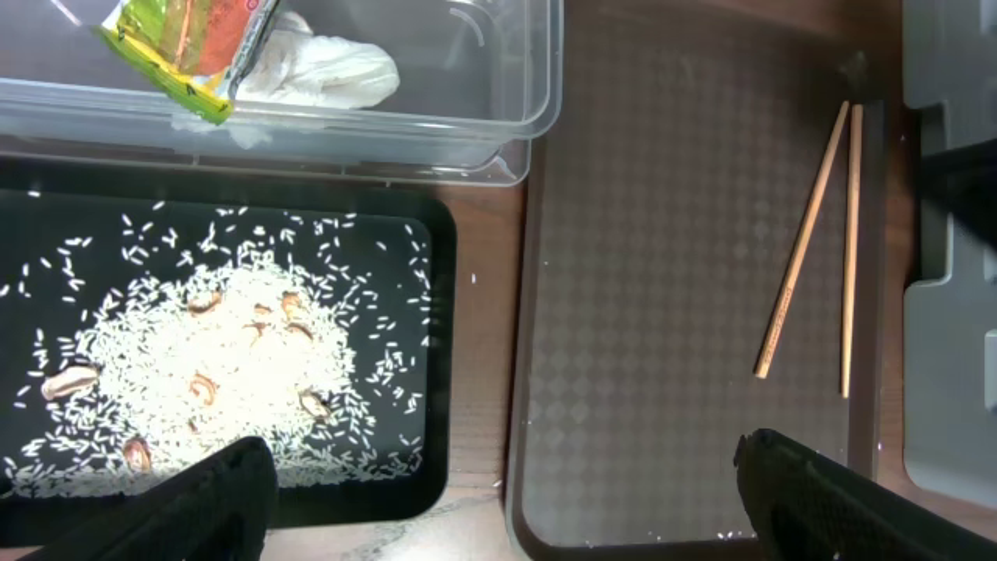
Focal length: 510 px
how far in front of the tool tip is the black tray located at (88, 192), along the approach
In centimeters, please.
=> approximately 20.5 centimeters
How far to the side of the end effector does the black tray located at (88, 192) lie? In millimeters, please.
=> left: 234 millimeters
